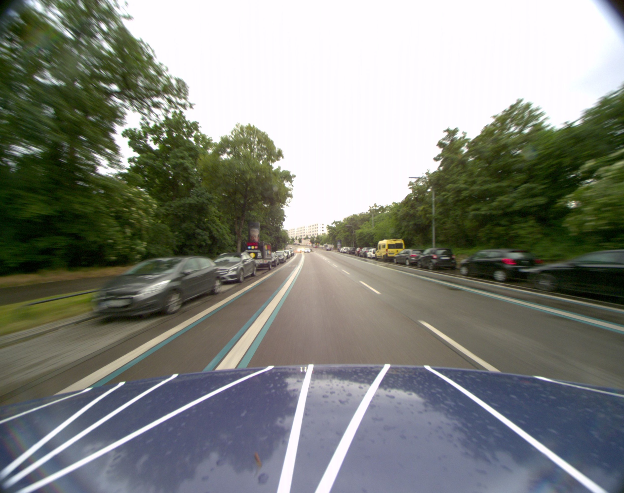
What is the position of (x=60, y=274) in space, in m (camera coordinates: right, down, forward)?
(-12.01, 1.34, 10.78)

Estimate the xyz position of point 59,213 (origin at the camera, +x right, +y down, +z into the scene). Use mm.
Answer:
(-11238, -1448, 10112)

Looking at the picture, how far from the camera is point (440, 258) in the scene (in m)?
15.3

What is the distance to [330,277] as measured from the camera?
12243mm

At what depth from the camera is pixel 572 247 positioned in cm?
1144

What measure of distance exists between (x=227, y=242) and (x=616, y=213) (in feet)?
100.0

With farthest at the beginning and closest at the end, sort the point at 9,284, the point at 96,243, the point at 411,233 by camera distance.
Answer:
the point at 411,233 > the point at 96,243 > the point at 9,284

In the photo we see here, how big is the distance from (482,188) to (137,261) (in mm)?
24898

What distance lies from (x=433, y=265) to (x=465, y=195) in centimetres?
502

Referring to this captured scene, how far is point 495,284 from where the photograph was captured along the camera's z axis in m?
9.26

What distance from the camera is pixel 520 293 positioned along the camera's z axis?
7.70m

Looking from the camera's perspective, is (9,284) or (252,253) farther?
(252,253)

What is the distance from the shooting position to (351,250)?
5357 centimetres

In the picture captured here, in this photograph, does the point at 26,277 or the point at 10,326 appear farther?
the point at 26,277

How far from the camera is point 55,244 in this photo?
10102 mm

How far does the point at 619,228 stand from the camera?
8958 mm

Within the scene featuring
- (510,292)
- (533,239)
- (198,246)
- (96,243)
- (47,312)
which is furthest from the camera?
(198,246)

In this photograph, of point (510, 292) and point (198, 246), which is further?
point (198, 246)

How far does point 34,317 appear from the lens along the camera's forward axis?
531cm

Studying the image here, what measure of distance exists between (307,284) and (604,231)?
43.0 ft

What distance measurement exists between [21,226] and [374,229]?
3399cm

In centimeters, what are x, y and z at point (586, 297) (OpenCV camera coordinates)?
(836, 157, 686)

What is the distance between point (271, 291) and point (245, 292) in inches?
40.9
